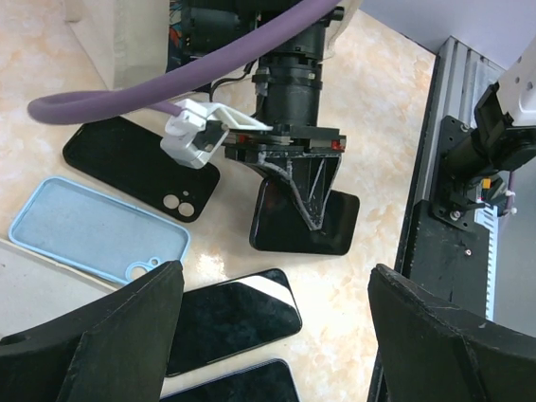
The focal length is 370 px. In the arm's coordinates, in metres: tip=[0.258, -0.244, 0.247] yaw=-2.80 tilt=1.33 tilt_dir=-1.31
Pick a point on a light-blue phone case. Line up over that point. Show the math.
Light-blue phone case: pixel (96, 230)
Where the gripper would land: (206, 347)
Gap right in the picture ≈ -0.114 m
Gap up in the picture ≈ 0.102 m
Picture right, in the arm's axes = (cos(yaw), sin(yaw)) = (cos(-2.80), sin(-2.80)) = (-0.942, -0.335)
Picture up, in the arm's axes = (-sin(yaw), cos(yaw)) = (0.335, -0.942)
Move = gap right * picture right + gap up * picture up = -0.114 * (-0.942, -0.335) + 0.102 * (0.335, -0.942) = (0.142, -0.058) m
Target = tip + move = (0.258, -0.244) + (0.142, -0.058) = (0.400, -0.302) m
Distance to move = sqrt(0.142^2 + (-0.058)^2) = 0.153 m
Lined up to begin with (within 0.02 m)? 0.153 >= 0.02, so no
